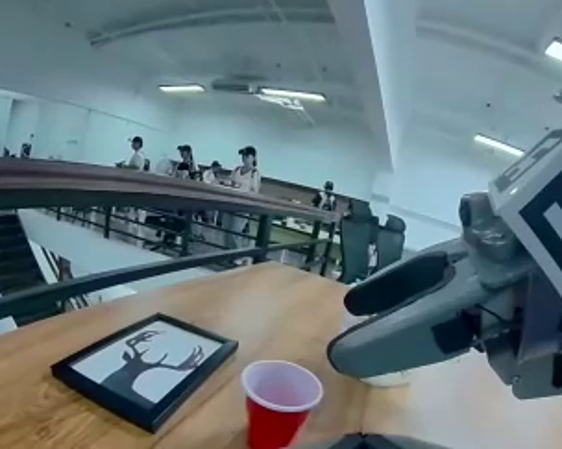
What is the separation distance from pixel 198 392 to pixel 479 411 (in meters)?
0.44

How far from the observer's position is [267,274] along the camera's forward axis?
0.90 m

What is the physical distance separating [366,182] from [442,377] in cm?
541.2

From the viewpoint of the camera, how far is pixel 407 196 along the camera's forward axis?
5.20 metres

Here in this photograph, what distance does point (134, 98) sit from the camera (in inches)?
230.53

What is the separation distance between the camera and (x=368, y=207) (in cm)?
231.1

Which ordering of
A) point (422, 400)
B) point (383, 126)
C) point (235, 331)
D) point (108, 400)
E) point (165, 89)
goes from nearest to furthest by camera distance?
point (108, 400) → point (422, 400) → point (235, 331) → point (383, 126) → point (165, 89)

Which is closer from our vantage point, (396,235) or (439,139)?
(396,235)

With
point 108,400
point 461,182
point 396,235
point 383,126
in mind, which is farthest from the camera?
point 461,182

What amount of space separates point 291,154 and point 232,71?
2.00 m

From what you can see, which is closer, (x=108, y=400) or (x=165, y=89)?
(x=108, y=400)

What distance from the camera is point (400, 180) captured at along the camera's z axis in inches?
207.76

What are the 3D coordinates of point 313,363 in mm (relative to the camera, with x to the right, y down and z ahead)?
(45, 221, 411)

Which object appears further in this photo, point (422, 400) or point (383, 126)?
point (383, 126)

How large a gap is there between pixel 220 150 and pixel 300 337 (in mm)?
6572

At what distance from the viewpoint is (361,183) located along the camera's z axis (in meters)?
5.58

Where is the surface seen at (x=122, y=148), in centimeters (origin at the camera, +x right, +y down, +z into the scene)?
(-330.2, -166.9, 593.7)

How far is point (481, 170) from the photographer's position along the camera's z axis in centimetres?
463.5

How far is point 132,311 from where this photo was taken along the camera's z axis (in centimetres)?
46.7

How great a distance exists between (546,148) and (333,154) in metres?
5.91

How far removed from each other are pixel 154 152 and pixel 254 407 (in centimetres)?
719.5

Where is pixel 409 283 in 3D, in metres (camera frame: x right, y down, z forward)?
(0.101, 0.044, 0.202)

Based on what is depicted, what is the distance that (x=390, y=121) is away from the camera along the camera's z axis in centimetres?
334.0
